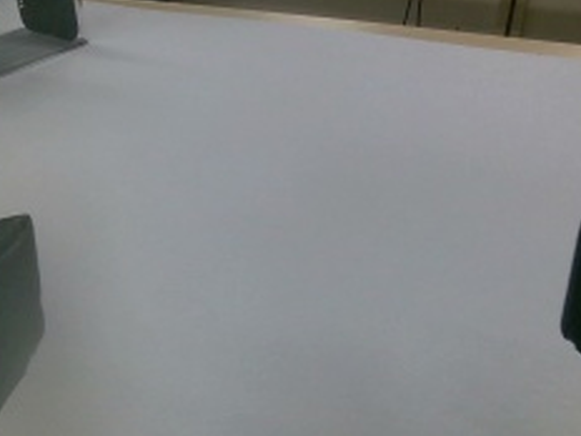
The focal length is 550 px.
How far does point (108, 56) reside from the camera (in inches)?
16.83

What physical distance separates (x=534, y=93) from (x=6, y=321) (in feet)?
1.135

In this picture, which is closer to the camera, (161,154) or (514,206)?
(514,206)

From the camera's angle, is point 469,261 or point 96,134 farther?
point 96,134

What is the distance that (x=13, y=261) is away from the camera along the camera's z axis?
0.078 meters

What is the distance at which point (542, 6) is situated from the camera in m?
1.396

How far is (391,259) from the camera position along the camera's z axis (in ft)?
0.726

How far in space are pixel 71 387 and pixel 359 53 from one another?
330mm

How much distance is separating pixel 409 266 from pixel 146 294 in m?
0.102

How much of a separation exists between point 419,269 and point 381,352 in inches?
1.81

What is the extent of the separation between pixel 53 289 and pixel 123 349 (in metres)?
0.046

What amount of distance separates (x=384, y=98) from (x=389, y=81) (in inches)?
1.15

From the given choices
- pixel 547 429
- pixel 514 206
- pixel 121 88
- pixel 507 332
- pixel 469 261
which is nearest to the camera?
pixel 547 429

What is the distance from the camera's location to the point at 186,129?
1.044ft

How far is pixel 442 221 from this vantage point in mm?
241

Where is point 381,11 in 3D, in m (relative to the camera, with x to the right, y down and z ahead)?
(0.257, -0.586, 1.540)

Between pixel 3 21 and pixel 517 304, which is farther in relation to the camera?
pixel 3 21

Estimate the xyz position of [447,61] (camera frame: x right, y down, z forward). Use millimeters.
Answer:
(113, -114, 399)

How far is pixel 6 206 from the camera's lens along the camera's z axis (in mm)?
253

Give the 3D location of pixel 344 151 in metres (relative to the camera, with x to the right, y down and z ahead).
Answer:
(0.028, -0.036, 0.292)

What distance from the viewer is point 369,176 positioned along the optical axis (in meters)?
0.272

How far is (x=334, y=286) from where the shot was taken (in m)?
0.208

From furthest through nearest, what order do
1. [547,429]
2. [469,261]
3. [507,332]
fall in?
[469,261]
[507,332]
[547,429]
